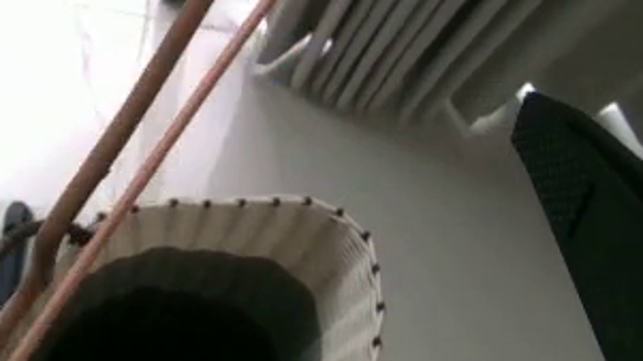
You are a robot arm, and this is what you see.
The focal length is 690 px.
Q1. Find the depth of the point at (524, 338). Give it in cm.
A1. 117.5 cm

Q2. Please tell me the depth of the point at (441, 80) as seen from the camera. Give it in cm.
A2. 112.1 cm

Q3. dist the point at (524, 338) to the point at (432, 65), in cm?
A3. 45.5 cm

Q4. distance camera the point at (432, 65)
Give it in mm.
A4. 1078 mm

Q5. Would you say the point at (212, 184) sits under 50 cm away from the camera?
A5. nope

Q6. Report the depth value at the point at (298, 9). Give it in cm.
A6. 102.2 cm

